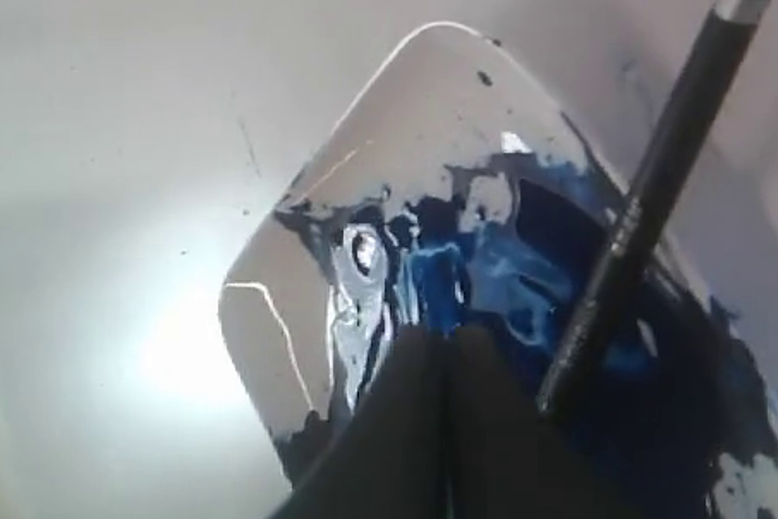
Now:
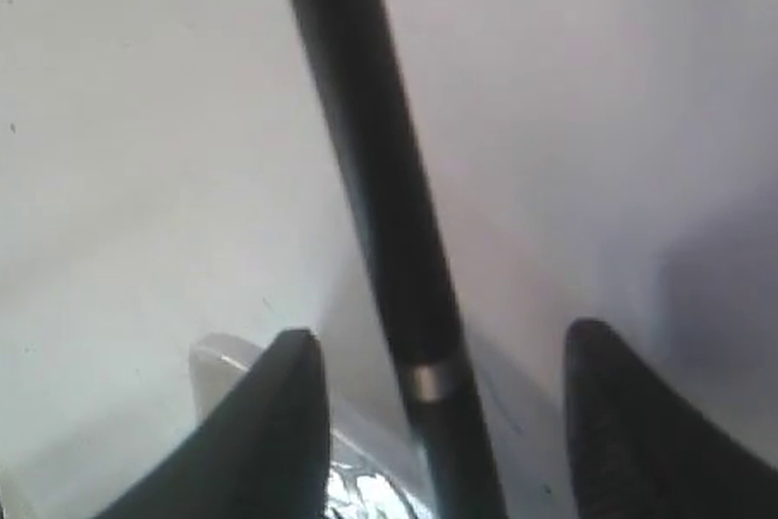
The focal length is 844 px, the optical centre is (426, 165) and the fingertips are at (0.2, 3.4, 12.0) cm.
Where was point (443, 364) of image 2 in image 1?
[753, 0]
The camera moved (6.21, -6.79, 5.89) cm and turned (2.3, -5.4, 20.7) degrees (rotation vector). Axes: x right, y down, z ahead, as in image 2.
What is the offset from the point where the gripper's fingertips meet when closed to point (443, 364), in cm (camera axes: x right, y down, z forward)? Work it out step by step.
Same point in image 1: (753, 0)
Lens distortion: small
With the camera's turn undone = (753, 0) rotated by (-2.3, 5.4, -20.7) degrees = (766, -93)
Disparity in y = -93 - 364 = -457 px
Pixels from centre = -93 - 165 = -258 px
Depth = (focal length * move down - pixels from centre * move ahead) / disparity = (844 * (-6.79) - (-258) * 5.89) / (-457) = (-5730.76 - (-1519.62)) / (-457) = -4211.14 / (-457) = 9.2 cm
Right of the camera = (x - centre x) * depth / focal length = (443 - 426) * 9.2 / 844 = 0.2 cm
Down from the camera = (y - centre y) * depth / focal length = (364 - 165) * 9.2 / 844 = 2.2 cm
Offset = (right, down, depth) - fingertips = (0.2, 2.2, 9.2) - (0.2, 3.4, 12.0) = (0.0, -1.2, -2.8) cm
Would the fingertips close on that exact spot? no
